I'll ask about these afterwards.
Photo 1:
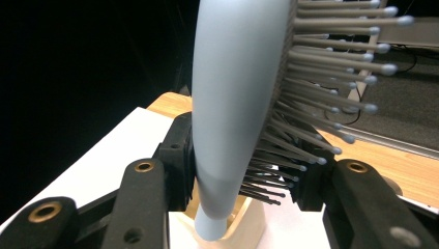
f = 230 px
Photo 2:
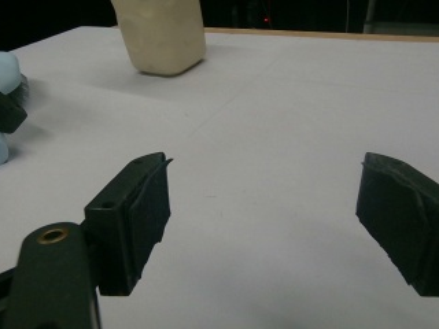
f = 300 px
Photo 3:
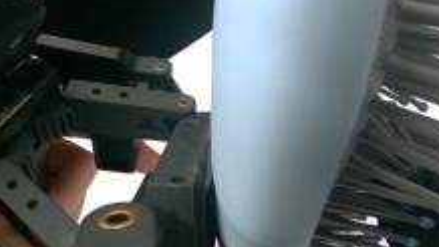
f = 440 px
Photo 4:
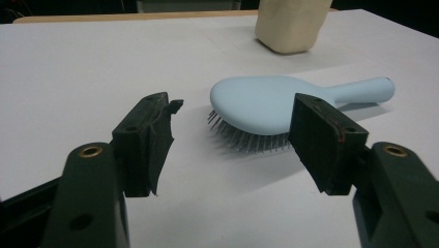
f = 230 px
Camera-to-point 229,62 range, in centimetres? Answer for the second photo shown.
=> Around 38.3 centimeters
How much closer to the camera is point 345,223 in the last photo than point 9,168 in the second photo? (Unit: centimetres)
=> 10.1 centimeters
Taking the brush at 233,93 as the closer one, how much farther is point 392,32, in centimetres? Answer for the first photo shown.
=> Around 116.5 centimeters
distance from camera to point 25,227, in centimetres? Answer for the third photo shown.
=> Around 13.7 centimeters
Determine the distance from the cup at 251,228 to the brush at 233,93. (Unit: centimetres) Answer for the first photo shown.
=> Around 22.7 centimeters
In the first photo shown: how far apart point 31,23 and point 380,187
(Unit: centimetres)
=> Around 119.8 centimeters
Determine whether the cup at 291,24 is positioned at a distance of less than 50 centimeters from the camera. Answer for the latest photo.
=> Yes
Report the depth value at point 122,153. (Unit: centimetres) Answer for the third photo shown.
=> Around 19.7 centimeters
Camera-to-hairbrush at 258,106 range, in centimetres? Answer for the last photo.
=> Around 17.1 centimeters
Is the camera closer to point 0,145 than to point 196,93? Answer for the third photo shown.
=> Yes
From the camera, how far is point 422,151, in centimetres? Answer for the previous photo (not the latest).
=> Around 7.2 centimeters
